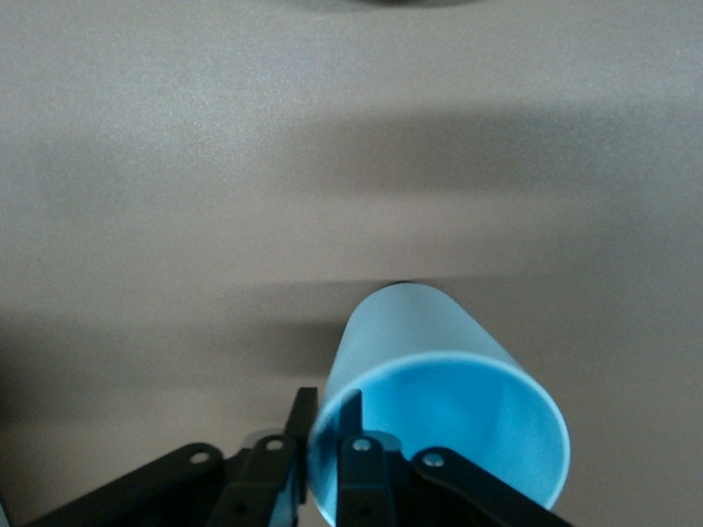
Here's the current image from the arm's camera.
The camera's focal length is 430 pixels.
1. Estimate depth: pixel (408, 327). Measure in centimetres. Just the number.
13.6
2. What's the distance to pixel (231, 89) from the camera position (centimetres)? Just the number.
17.0
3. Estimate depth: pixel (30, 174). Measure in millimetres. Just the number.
182
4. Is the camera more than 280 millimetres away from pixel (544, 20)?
no
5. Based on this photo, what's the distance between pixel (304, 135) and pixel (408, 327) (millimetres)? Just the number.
91
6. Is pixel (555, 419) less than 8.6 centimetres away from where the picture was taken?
no
